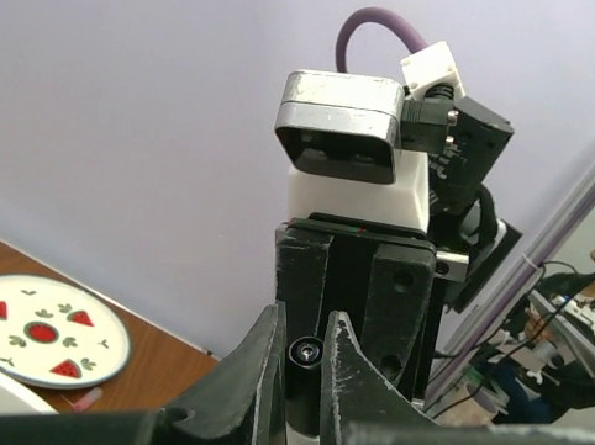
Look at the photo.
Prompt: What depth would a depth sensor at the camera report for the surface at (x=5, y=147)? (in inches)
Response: 31.1 inches.

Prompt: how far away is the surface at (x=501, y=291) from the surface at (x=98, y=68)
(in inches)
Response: About 29.0 inches, straight-line.

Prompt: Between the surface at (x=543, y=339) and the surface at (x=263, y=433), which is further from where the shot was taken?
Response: That's the surface at (x=543, y=339).

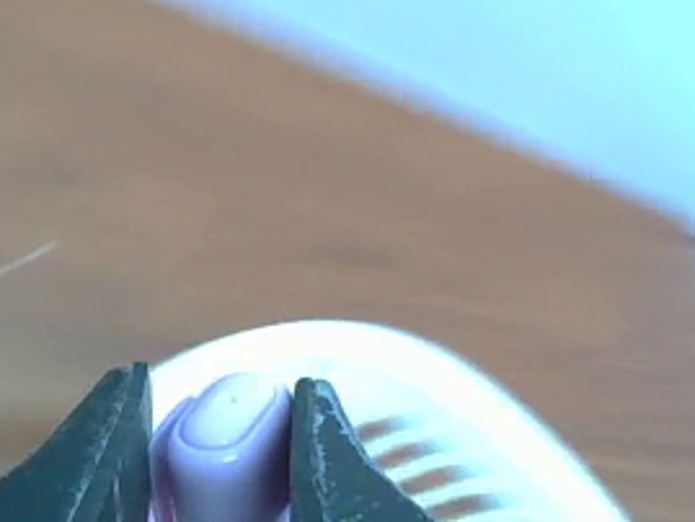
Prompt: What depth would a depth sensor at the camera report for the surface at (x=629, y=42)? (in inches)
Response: 29.5 inches.

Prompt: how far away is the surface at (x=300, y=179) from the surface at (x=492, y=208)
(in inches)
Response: About 8.2 inches, straight-line.

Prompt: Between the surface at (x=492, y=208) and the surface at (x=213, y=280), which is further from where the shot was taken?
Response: That's the surface at (x=492, y=208).

